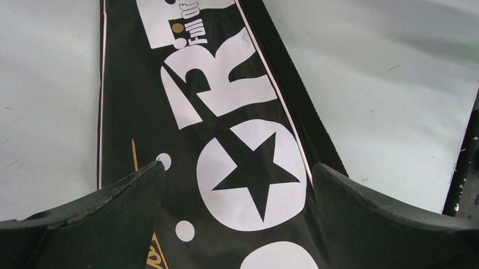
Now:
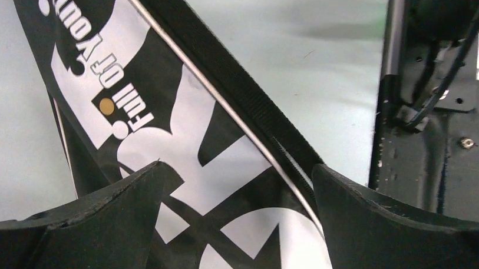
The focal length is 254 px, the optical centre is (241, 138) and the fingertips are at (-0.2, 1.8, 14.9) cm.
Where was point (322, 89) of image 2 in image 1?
[403, 110]
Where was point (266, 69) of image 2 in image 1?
[343, 74]
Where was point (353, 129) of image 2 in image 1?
[431, 162]
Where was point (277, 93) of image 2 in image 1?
[351, 104]
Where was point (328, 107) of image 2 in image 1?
[407, 132]
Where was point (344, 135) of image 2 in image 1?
[420, 166]
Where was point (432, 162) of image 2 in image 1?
out of view
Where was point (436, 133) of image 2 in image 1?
out of view
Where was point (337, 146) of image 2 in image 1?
[410, 177]
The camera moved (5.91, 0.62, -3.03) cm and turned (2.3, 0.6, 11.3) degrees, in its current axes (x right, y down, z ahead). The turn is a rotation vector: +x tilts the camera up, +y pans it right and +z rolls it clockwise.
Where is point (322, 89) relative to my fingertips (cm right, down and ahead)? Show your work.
Match in image 1: (403, 110)
Lens distortion: small
Without the rotation = (403, 110) rotated by (-2.3, -0.6, -11.3) degrees = (391, 90)
Disparity in x = 391 - 322 = 69 px
Pixels from centre = 391 - 241 = 150 px
Depth = (focal length * move right - pixels from centre * move ahead) / disparity = (254 * 5.91 - 150 * (-3.03)) / 69 = (1501.14 - (-454.5)) / 69 = 1955.64 / 69 = 28.3 cm
Right of the camera = (x - centre x) * depth / focal length = (322 - 241) * 28.3 / 254 = 9.0 cm
Down from the camera = (y - centre y) * depth / focal length = (89 - 138) * 28.3 / 254 = -5.5 cm
Offset = (right, down, depth) - fingertips = (9.0, -5.5, 28.3) - (-0.2, 1.8, 14.9) = (9.2, -7.3, 13.4) cm
Would closing now pinch that exact spot? no
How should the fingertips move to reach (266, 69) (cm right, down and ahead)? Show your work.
Match in image 1: (343, 74)
Lens distortion: small
Without the rotation = (343, 74) rotated by (-2.3, -0.6, -11.3) degrees = (326, 67)
Disparity in x = 326 - 266 = 60 px
Pixels from centre = 326 - 241 = 85 px
Depth = (focal length * move right - pixels from centre * move ahead) / disparity = (254 * 5.91 - 85 * (-3.03)) / 60 = (1501.14 - (-257.55)) / 60 = 1758.69 / 60 = 29.3 cm
Right of the camera = (x - centre x) * depth / focal length = (266 - 241) * 29.3 / 254 = 2.9 cm
Down from the camera = (y - centre y) * depth / focal length = (69 - 138) * 29.3 / 254 = -8.0 cm
Offset = (right, down, depth) - fingertips = (2.9, -8.0, 29.3) - (-0.2, 1.8, 14.9) = (3.1, -9.8, 14.4) cm
Would closing now pinch that exact spot? no
